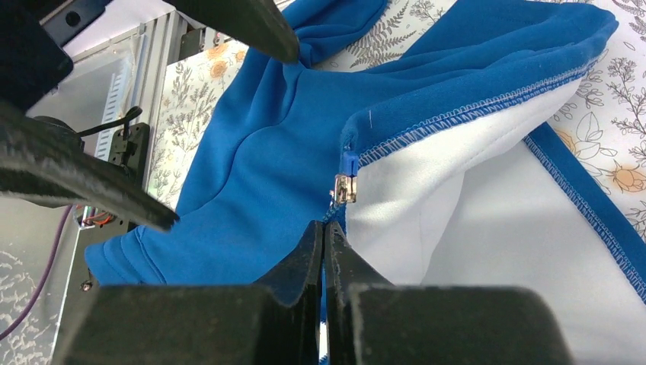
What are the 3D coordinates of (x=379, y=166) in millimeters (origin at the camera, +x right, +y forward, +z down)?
(25, 154, -9)

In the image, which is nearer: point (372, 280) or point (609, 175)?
point (372, 280)

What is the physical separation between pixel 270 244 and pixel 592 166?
0.270 metres

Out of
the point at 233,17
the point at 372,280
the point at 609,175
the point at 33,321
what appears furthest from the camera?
the point at 33,321

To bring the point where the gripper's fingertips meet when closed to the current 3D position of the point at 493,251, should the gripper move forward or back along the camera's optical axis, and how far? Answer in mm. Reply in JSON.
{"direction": "forward", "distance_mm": 111}

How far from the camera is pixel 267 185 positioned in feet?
1.038

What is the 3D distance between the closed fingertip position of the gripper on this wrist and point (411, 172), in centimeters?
4.8

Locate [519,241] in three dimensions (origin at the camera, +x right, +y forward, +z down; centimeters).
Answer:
(15.1, 25.5, 4.3)

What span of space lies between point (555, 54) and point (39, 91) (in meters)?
0.232

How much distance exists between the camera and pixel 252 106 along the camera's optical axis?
0.345 metres

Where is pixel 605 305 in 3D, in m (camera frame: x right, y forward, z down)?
(0.192, 0.224, 0.082)

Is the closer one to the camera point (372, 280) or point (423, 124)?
point (372, 280)

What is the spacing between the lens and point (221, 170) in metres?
0.354

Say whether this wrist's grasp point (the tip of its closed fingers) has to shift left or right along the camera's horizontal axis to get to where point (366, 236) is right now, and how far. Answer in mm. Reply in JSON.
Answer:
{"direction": "right", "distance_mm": 19}

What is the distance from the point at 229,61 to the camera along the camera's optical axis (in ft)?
1.489

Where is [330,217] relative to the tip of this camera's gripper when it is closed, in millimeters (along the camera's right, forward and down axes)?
(3, -6, -5)

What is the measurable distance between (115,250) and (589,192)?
45.1cm

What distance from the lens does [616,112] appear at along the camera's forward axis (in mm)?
254

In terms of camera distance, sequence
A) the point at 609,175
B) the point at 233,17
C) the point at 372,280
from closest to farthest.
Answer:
the point at 372,280
the point at 233,17
the point at 609,175

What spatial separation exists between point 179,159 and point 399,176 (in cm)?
36.5

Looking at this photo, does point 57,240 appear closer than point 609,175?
No

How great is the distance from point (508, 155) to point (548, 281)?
0.338 feet

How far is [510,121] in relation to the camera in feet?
0.520

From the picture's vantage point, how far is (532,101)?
6.34 inches

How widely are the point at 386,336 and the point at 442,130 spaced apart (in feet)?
0.449

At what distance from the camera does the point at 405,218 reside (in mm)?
163

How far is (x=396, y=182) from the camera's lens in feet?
0.503
